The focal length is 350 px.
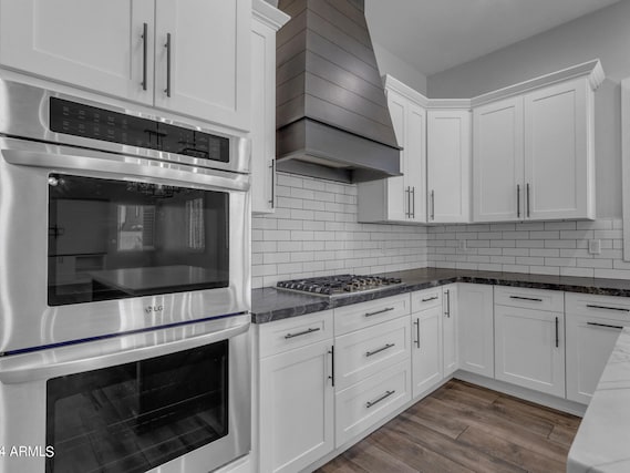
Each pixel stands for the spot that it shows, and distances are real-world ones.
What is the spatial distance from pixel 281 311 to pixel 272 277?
778 millimetres

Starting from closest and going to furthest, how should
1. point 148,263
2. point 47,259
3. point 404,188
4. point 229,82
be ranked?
point 47,259, point 148,263, point 229,82, point 404,188

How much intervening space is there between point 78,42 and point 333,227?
2.02 metres

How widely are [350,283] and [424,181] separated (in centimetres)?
145

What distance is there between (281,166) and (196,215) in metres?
1.17

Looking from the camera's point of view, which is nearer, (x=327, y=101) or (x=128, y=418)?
(x=128, y=418)

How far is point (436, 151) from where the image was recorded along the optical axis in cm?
323

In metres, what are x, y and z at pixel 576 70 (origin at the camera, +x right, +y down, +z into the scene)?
(2.02, -1.28, 2.59)

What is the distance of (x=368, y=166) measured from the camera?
2317 mm

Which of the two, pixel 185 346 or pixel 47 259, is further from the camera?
pixel 185 346

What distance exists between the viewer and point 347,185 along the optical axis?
2.97m

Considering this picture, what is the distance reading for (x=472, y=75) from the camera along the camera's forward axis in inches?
140

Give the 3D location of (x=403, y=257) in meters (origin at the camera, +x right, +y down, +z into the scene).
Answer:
(0.92, 0.22, 3.53)

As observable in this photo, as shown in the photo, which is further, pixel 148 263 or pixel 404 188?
pixel 404 188

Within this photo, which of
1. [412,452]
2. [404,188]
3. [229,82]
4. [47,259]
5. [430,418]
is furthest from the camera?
[404,188]

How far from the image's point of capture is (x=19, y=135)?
1.01 meters

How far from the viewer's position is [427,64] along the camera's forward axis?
3.67 m

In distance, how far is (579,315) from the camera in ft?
7.76

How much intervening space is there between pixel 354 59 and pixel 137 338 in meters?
2.11

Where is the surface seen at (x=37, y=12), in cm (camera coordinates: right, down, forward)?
(-80, -65, 104)

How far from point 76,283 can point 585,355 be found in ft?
9.81

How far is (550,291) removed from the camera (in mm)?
2488

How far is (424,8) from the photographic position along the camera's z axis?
279 centimetres
